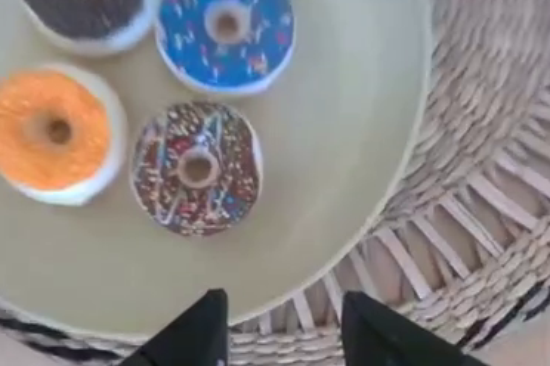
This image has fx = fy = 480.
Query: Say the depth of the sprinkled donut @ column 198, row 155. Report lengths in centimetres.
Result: 16.8 centimetres
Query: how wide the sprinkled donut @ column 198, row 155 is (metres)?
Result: 0.045 metres
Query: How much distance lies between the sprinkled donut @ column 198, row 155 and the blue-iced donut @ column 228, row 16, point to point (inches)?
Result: 1.9 inches
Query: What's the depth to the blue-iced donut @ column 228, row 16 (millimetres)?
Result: 162 millimetres
